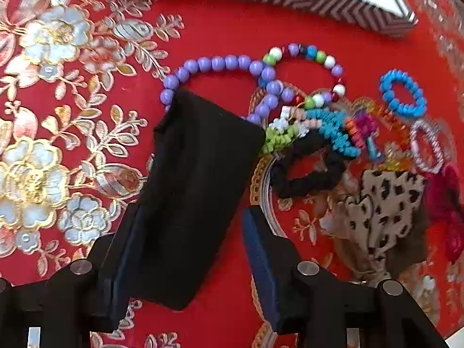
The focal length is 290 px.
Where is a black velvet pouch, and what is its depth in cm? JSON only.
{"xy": [205, 147], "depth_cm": 13.9}
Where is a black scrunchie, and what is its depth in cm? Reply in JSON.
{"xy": [316, 181], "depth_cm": 17.0}
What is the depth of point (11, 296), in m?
0.063
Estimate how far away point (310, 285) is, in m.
0.070
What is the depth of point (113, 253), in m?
0.085
